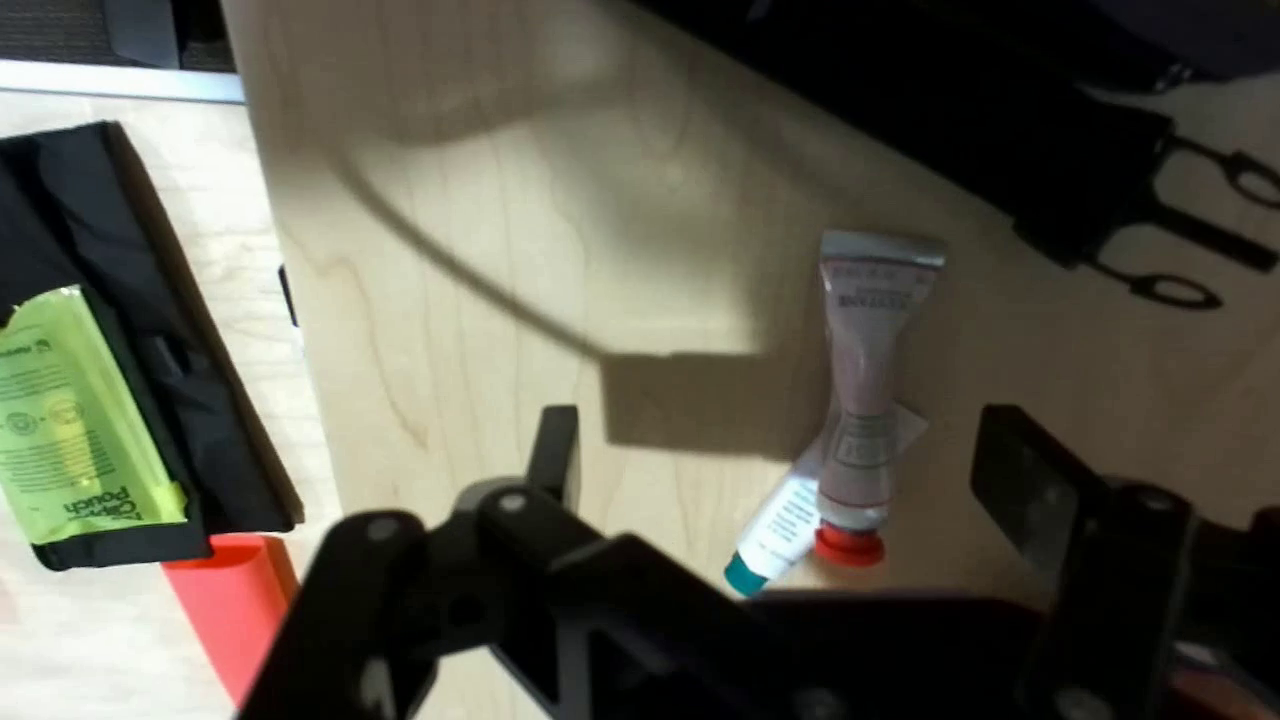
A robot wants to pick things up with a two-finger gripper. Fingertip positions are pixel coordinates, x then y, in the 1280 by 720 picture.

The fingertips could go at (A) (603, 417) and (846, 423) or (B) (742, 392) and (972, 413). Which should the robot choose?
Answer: B

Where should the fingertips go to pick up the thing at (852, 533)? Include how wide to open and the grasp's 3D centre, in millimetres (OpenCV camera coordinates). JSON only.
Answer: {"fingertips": [[773, 397], [936, 394]], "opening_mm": 40, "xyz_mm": [52, 8, 182]}

